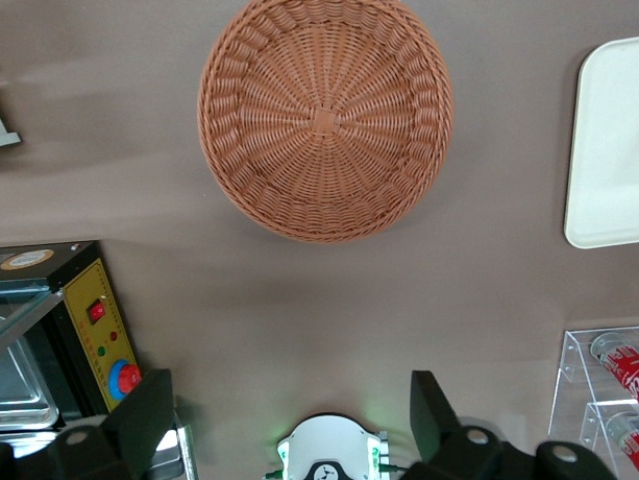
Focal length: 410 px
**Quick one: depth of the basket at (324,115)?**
507 mm

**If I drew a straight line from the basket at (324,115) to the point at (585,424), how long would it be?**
680 mm

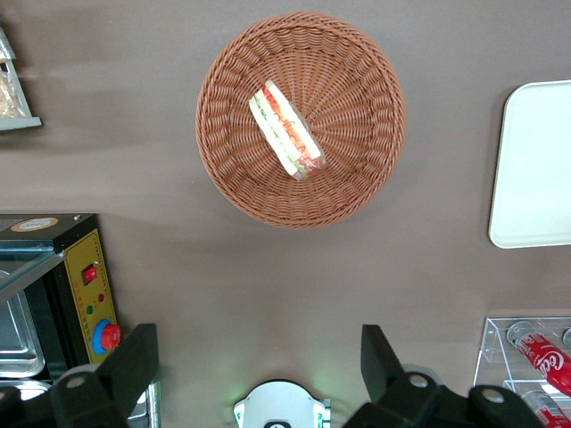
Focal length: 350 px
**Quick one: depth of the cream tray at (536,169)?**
554 mm

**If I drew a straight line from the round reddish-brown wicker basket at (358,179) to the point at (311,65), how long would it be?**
181 mm

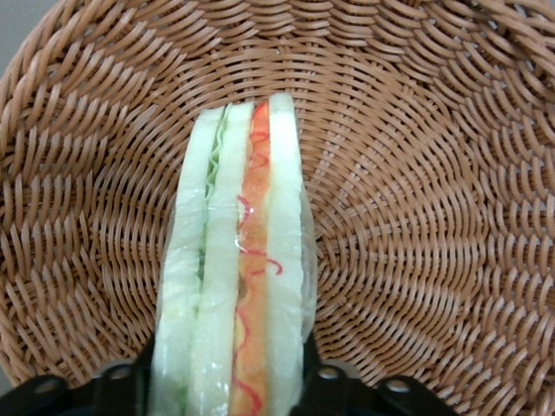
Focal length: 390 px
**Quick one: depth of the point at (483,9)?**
152 mm

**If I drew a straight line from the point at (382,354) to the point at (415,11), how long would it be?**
178 mm

